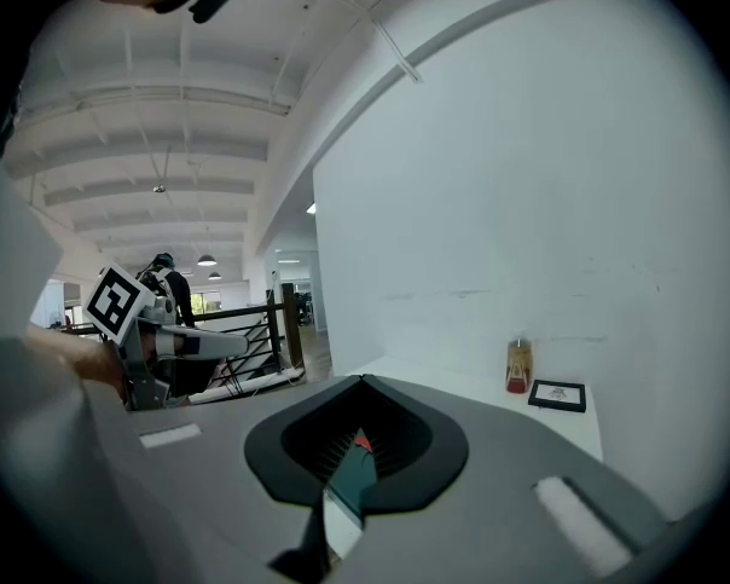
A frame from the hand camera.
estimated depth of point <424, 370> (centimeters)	65.9
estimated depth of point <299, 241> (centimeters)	452.3
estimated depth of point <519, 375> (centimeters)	38.1
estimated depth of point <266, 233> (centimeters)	258.8
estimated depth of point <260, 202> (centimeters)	277.3
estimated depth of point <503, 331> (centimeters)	46.7
